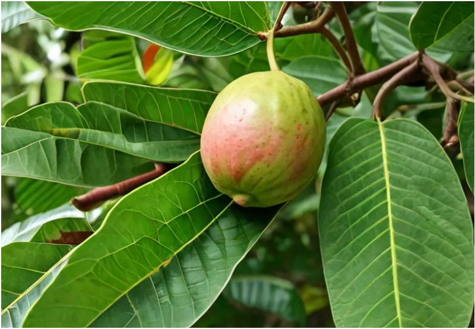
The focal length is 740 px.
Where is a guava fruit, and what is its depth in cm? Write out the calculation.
Pixel: (263, 138)
Edges: (241, 205), (284, 73)
Size in the image = sqrt((284 - 241)^2 + (205 - 73)^2) = 139 px
True size ≈ 6.7 cm
Depth = focal length * true size / size in the image = 740 * 6.7 / 139 = 35.7 cm
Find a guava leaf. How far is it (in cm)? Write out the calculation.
Pixel: (151, 253)
Edges: (3, 322), (279, 208)
Size in the image = sqrt((279 - 3)^2 + (322 - 208)^2) = 299 px
True size ≈ 15.0 cm
Depth = focal length * true size / size in the image = 740 * 15.0 / 299 = 37.1 cm
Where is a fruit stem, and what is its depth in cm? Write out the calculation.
Pixel: (271, 51)
Edges: (269, 30), (274, 70)
Size in the image = sqrt((274 - 269)^2 + (70 - 30)^2) = 40 px
True size ≈ 2.1 cm
Depth = focal length * true size / size in the image = 740 * 2.1 / 40 = 38.9 cm
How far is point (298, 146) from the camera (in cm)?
35.8
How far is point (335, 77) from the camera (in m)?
0.559
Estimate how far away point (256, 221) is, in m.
0.393
